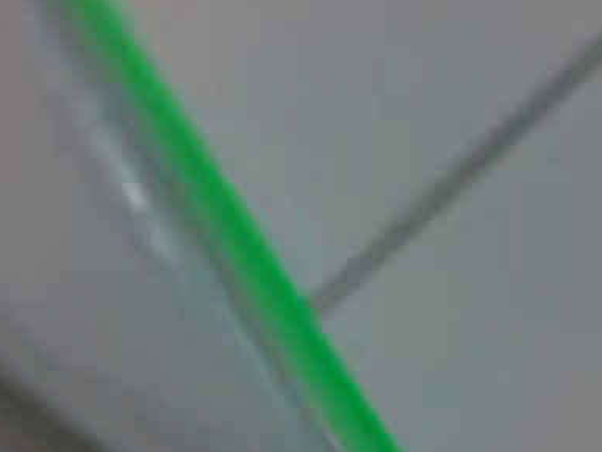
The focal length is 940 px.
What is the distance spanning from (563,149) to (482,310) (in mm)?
60

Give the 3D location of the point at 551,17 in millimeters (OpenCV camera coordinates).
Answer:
(80, -66, 305)

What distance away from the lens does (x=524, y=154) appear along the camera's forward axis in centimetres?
31.1

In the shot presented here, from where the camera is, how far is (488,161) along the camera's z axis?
31.3 centimetres

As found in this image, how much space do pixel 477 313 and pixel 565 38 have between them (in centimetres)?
9.4

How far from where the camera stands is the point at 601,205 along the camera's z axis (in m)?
0.302

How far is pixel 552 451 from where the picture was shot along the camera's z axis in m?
0.307

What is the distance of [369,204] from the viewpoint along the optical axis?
323 mm

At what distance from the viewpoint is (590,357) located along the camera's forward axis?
301mm

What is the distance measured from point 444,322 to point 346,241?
0.044m

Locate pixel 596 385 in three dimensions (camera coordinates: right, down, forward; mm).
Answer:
(95, 51, 301)

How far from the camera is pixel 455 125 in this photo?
31.5 cm

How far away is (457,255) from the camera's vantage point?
12.64 inches

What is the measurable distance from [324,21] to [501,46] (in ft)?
0.196

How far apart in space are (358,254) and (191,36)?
0.096 m

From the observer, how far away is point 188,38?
0.336 m

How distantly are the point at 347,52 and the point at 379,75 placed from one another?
0.013m

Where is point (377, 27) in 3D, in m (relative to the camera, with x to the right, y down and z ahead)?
(0.026, -0.066, 0.319)
